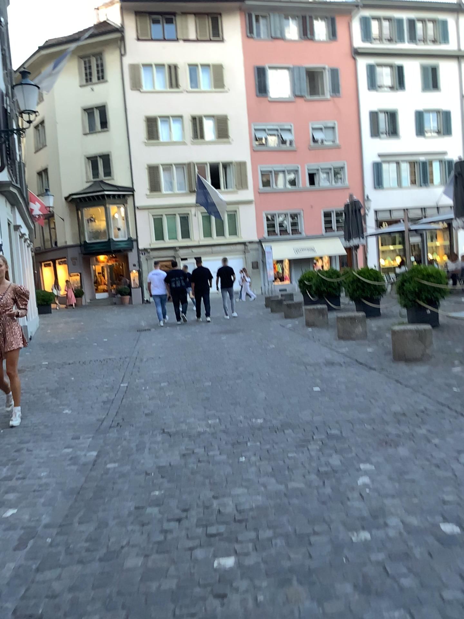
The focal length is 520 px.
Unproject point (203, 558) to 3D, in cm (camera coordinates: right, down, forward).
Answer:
(-13, 116, 233)

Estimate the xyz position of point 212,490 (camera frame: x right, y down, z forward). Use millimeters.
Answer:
(-107, 1102, 3020)

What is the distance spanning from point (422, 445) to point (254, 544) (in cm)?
162

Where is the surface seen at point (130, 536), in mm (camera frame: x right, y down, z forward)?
(-507, 1181, 2600)

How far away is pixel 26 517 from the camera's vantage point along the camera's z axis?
294cm

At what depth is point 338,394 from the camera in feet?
16.3

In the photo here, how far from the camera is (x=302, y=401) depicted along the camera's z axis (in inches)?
189

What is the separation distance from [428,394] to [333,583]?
9.94ft

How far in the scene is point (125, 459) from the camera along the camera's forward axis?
372 centimetres

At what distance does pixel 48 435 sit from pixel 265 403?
1.95 m

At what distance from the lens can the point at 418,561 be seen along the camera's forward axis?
2158mm

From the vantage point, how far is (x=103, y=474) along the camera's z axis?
349cm

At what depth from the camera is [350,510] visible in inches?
104

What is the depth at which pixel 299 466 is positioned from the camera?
326cm

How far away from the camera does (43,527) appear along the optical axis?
2.81 meters
